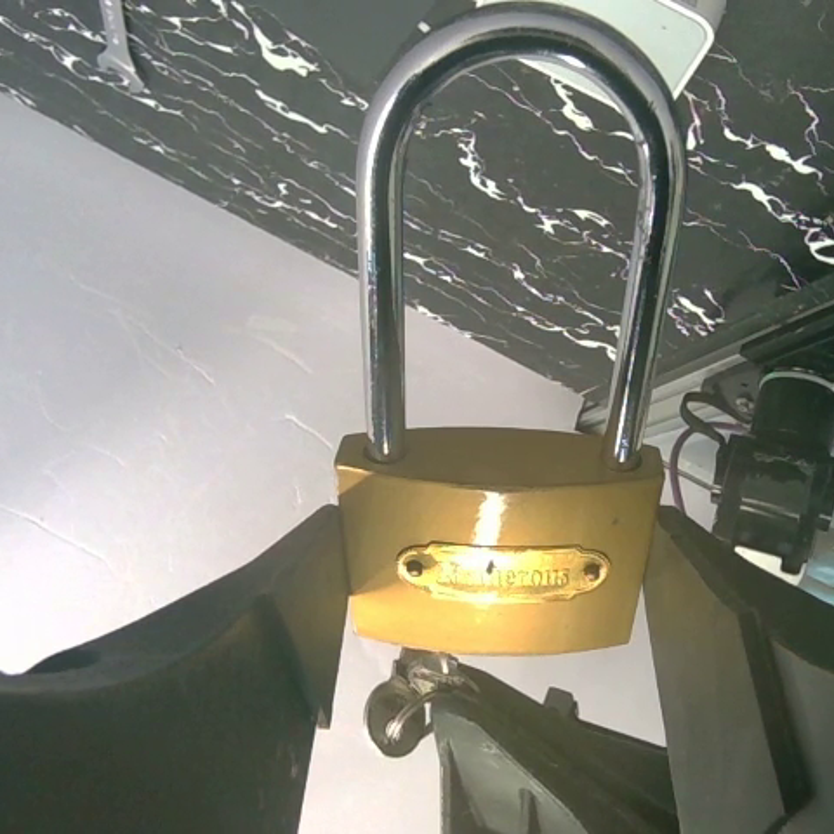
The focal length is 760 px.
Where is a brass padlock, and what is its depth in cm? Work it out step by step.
Pixel: (497, 516)
Edge pixels: (366, 319), (657, 340)
Apparent size = √((657 − 366)² + (340 − 319)²) = 292 px
Actual size ≈ 4.6 cm
Depth = focal length × actual size / apparent size = 760 × 4.6 / 292 = 12.0 cm
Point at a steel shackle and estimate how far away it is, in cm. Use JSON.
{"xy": [487, 39], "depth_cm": 9.5}
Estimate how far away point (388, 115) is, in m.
0.102
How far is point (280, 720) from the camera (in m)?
0.096
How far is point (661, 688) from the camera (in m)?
0.127
